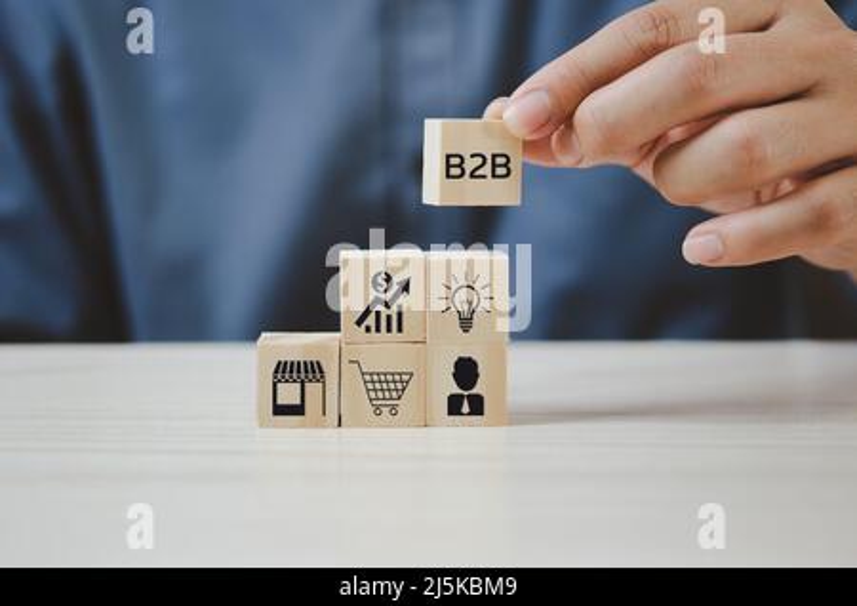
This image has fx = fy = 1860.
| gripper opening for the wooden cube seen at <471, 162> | 2.9 cm |
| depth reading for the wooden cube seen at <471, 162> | 63.1 cm |
